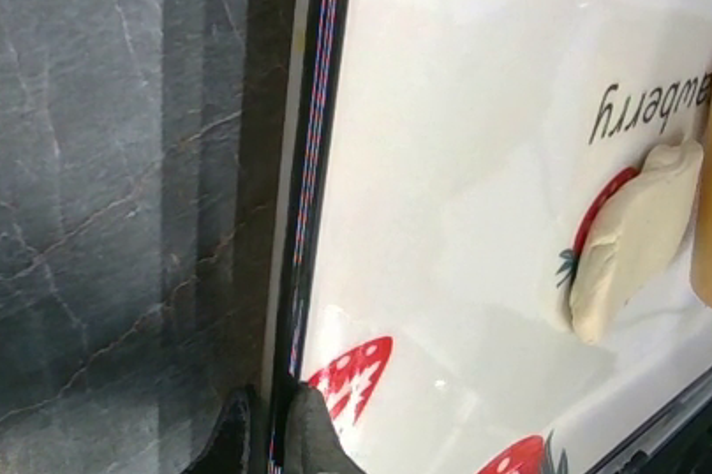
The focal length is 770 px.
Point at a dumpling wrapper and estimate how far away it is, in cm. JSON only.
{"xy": [633, 238], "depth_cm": 24.2}
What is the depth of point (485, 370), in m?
0.229
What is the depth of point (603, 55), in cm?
19.0
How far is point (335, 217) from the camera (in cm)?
14.8
